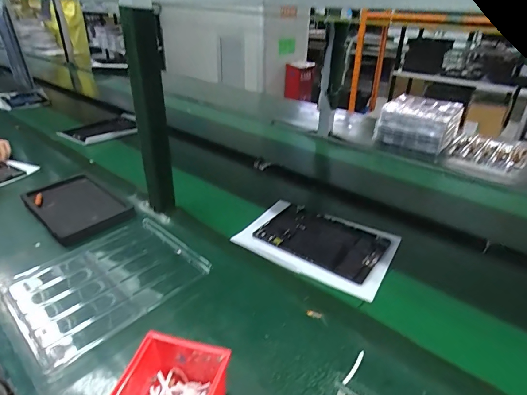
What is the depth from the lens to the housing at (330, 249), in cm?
70.3
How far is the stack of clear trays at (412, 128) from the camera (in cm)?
126.5
